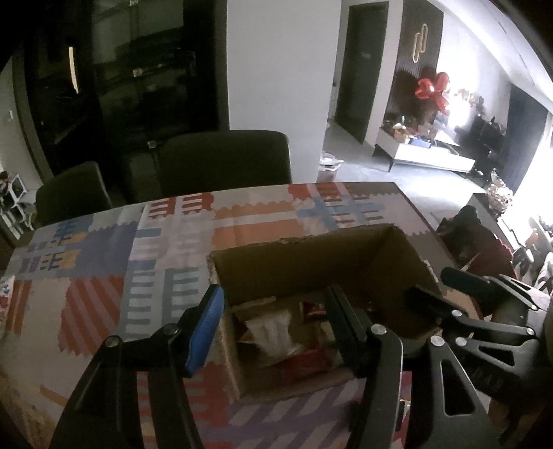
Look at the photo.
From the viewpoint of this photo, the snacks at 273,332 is 258 mm away.
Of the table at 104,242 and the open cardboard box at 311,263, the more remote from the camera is the table.
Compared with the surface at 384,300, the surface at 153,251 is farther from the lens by 99 mm.
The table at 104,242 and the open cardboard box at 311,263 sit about 471 mm from each other.
